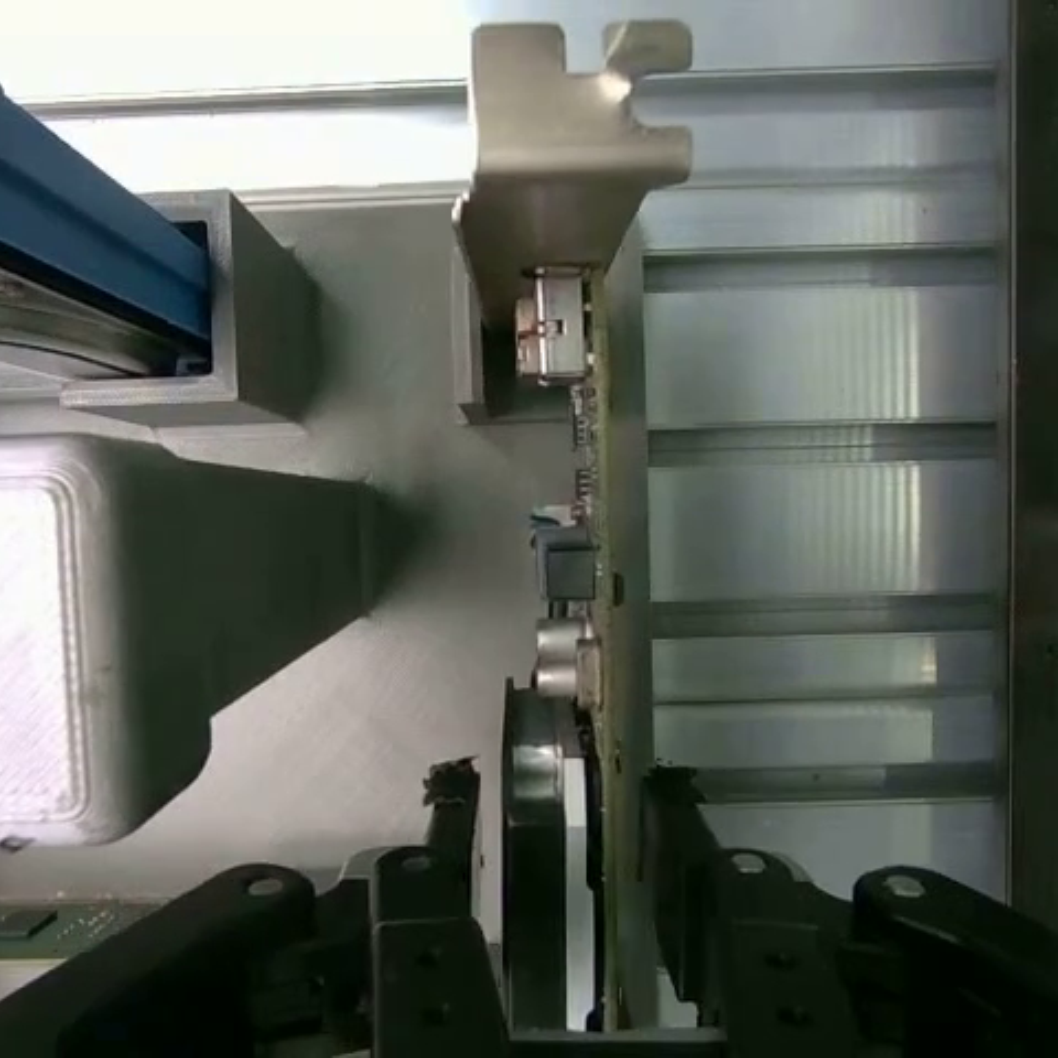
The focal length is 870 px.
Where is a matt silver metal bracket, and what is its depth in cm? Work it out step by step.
Pixel: (567, 164)
Endpoints: (474, 174), (688, 174)
Size in pixels = 688 − 474 = 214 px
Actual size ≈ 1.9 cm
Distance = focal length × actual size ÷ size in pixels = 870 × 1.9 ÷ 214 = 7.7 cm
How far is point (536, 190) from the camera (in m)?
0.078
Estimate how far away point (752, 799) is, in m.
0.204
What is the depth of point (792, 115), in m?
0.195
